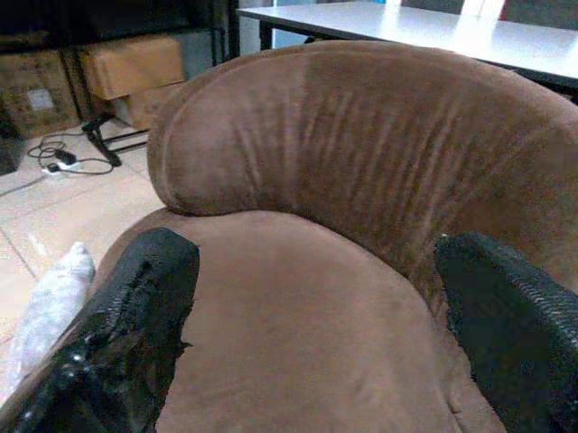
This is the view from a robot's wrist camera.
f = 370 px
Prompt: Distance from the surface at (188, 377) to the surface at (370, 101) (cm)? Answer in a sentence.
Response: The distance of the surface at (370, 101) from the surface at (188, 377) is about 55.9 centimeters.

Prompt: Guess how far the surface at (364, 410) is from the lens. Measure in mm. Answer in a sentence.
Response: The z-distance from the camera to the surface at (364, 410) is 478 millimeters.

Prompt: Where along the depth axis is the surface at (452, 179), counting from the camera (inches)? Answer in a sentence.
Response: The camera sees the surface at (452, 179) at a depth of 23.4 inches.

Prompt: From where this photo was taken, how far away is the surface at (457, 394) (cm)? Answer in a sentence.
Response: The z-distance from the camera to the surface at (457, 394) is 48.9 centimeters.

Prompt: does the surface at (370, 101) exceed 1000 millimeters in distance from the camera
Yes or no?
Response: no

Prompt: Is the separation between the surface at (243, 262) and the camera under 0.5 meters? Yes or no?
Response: no

